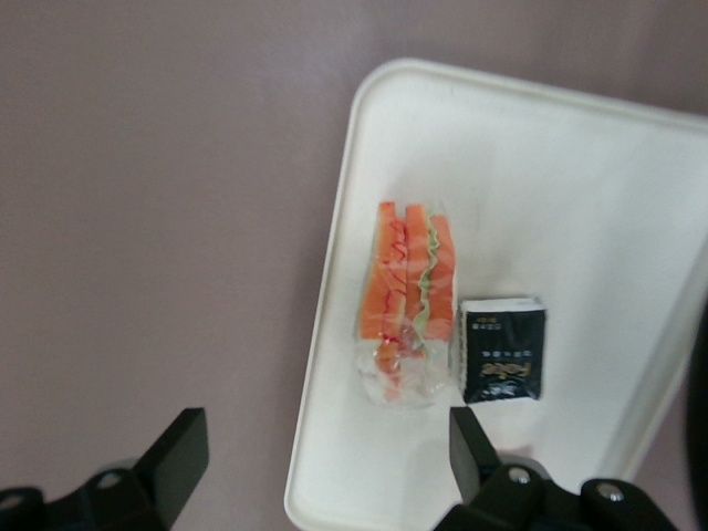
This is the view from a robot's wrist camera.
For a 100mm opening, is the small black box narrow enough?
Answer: yes
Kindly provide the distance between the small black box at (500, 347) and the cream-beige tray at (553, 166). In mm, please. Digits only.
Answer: 122
